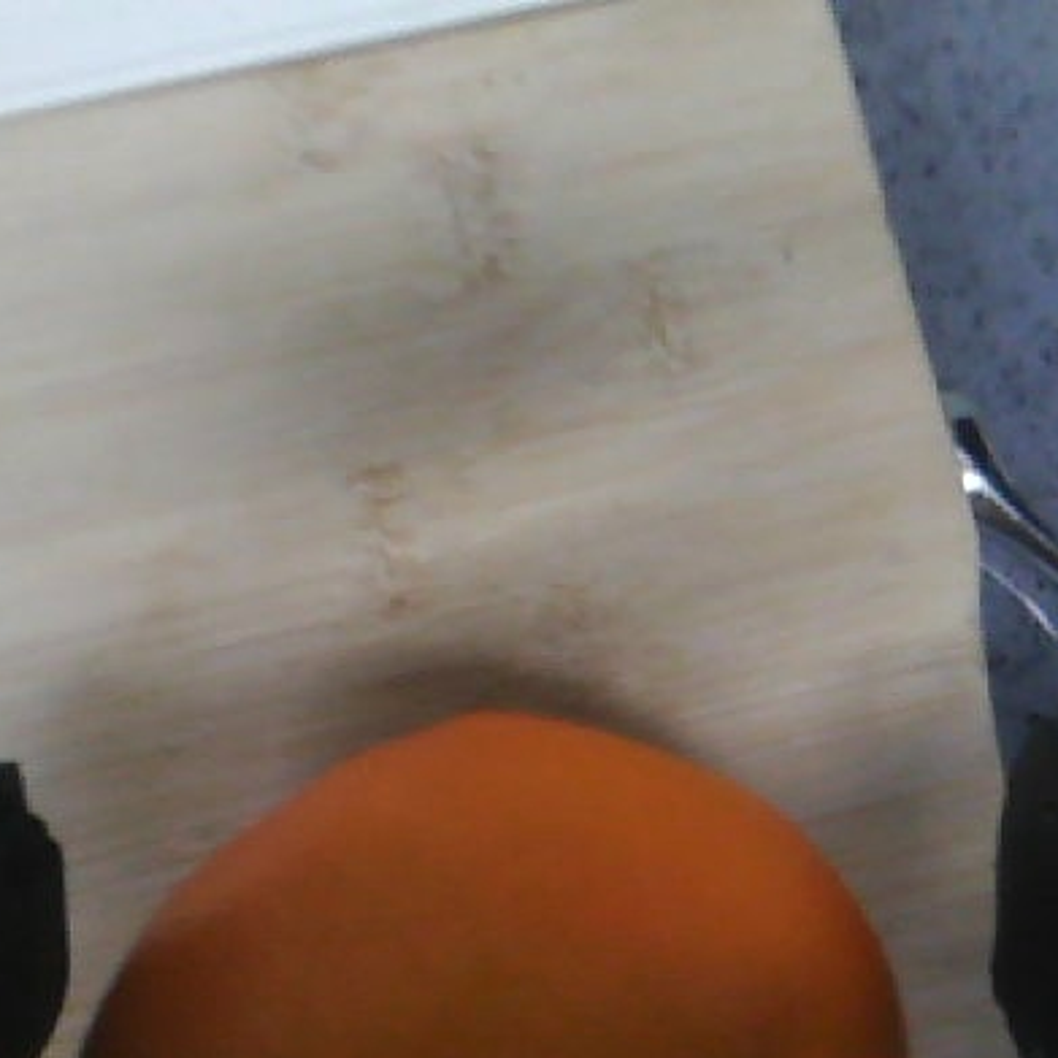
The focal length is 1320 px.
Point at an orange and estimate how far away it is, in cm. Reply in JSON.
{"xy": [523, 1016], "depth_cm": 10.0}
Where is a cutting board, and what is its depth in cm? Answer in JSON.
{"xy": [179, 445], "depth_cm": 15.9}
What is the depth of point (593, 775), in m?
0.116
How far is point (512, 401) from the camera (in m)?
0.163
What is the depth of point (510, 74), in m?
0.167
